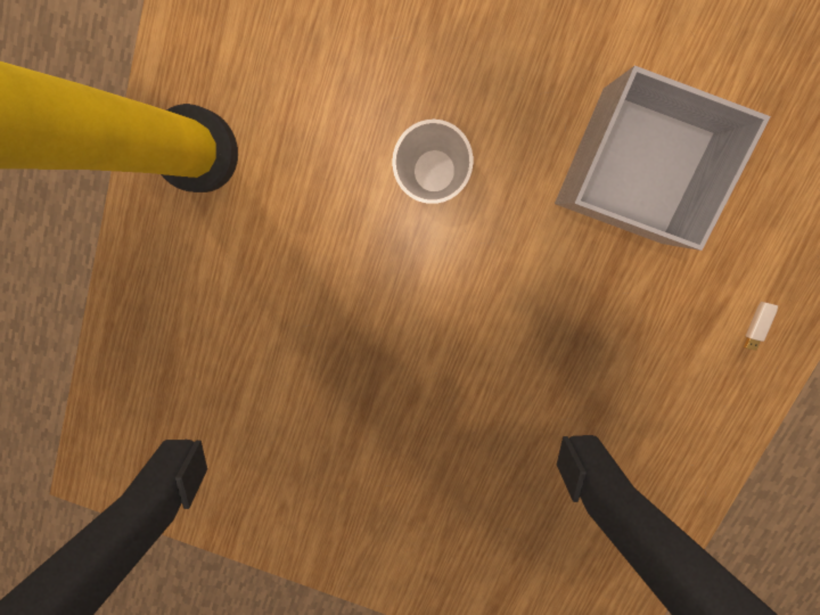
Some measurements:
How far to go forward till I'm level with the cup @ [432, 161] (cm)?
40.1 centimeters
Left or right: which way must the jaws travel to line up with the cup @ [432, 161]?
right
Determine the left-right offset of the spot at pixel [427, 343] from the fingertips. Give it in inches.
right 1.7 inches
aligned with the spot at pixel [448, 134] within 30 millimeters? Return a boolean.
false
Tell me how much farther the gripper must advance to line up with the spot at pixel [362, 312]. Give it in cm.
37.3 centimeters
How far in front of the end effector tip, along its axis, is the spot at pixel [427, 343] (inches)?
14.0 inches
